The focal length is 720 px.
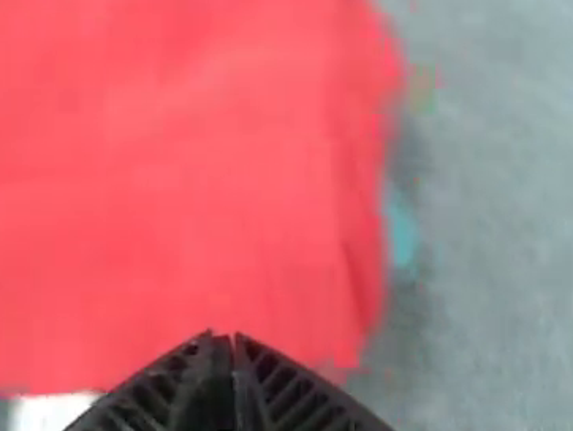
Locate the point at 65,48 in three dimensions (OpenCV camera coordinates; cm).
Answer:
(-5.9, -4.5, 19.5)

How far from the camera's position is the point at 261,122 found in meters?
0.20

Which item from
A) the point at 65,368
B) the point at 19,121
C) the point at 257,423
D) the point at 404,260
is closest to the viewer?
the point at 257,423

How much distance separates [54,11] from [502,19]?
168 mm

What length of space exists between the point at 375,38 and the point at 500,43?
8.1cm

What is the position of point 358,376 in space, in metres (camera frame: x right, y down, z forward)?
(0.023, 0.051, 0.227)

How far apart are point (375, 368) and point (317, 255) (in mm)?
63

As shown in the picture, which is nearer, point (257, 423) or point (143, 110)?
point (257, 423)

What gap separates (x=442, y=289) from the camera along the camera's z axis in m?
0.24

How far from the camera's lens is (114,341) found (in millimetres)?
173

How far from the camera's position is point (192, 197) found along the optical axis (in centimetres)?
18.9

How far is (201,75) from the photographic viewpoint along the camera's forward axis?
200mm

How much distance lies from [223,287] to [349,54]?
77 mm

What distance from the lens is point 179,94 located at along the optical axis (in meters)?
0.20

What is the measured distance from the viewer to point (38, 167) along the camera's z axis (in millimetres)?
186

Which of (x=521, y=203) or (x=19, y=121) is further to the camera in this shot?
(x=521, y=203)

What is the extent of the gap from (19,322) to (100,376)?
0.075ft

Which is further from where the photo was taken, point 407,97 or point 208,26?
point 407,97

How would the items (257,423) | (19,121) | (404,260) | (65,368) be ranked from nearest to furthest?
(257,423) → (65,368) → (19,121) → (404,260)

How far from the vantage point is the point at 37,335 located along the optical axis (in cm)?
16.9

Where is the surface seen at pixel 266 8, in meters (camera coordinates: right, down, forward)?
(-0.006, -0.059, 0.208)

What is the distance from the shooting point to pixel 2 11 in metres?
0.19
